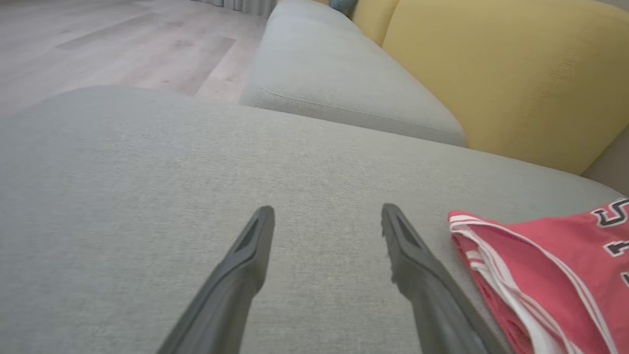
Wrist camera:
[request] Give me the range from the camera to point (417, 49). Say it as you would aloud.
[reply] one hundred eleven centimetres
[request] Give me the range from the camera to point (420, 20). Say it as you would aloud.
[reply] one hundred thirteen centimetres
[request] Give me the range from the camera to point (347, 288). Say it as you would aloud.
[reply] nineteen centimetres
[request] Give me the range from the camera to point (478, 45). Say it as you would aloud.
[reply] seventy-six centimetres
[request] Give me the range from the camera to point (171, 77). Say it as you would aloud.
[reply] one hundred thirty-five centimetres
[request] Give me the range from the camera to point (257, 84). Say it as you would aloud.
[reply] sixty-one centimetres
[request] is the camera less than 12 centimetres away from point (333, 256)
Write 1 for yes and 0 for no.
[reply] 0
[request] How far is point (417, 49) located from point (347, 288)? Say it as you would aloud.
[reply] one hundred seventeen centimetres
